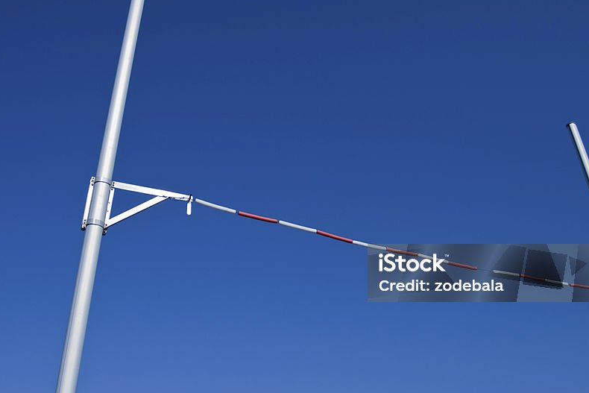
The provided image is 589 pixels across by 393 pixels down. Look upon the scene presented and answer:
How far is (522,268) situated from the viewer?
36.1 ft

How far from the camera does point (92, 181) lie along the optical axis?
5916mm

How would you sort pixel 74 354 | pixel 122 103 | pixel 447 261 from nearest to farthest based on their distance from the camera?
pixel 74 354
pixel 122 103
pixel 447 261

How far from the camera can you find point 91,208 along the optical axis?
5.79 meters

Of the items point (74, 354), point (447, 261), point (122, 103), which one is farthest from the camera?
point (447, 261)

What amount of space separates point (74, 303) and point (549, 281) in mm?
7861

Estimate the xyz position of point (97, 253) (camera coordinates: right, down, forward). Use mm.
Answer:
(-1777, 517, 5636)

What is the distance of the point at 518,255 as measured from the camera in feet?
37.3

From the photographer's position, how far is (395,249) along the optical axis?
9045 mm

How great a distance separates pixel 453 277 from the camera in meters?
10.3

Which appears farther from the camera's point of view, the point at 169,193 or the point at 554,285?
the point at 554,285

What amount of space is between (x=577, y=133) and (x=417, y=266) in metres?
4.18

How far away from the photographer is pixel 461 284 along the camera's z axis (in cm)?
1053

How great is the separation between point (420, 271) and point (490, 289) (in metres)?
1.63

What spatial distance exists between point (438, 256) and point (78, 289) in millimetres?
6283

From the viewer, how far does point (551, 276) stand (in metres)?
11.0

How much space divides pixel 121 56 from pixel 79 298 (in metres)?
2.67

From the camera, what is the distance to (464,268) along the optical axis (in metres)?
9.85

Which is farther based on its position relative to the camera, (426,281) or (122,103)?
(426,281)

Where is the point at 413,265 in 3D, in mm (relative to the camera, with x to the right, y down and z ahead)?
(2015, 1174, 10607)

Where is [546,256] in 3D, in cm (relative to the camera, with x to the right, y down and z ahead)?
(459, 108, 1139)

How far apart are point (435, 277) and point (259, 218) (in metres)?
3.90

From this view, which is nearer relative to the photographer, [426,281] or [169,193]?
[169,193]
